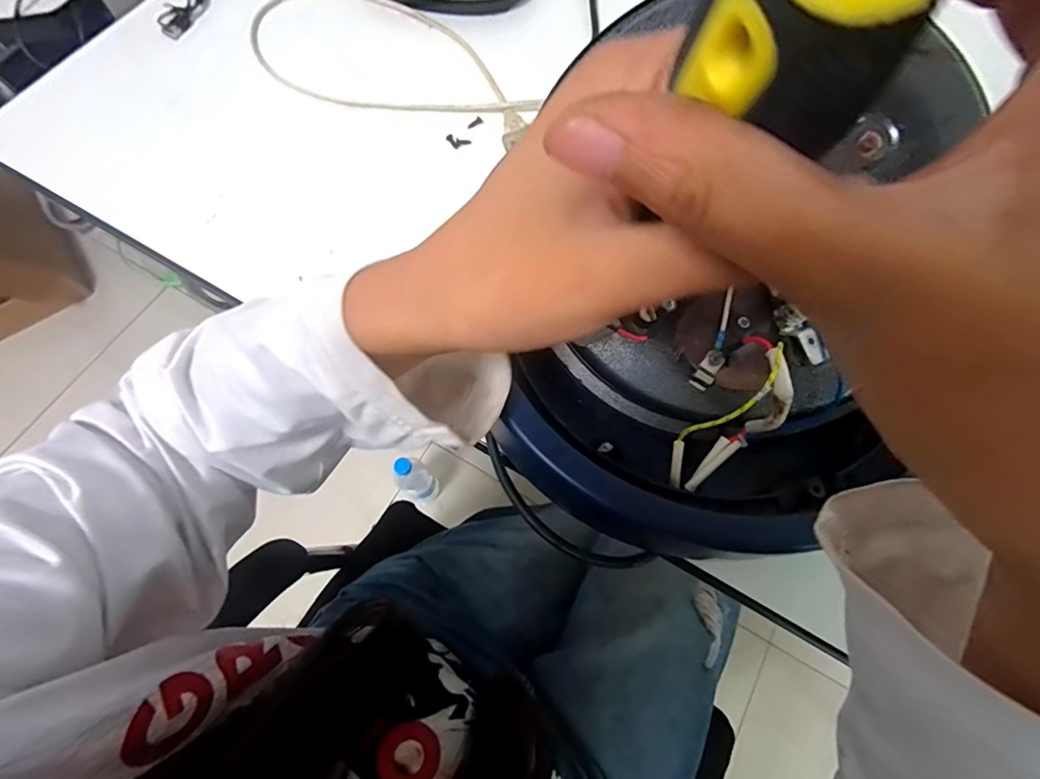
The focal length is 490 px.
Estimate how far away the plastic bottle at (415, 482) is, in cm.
95.7
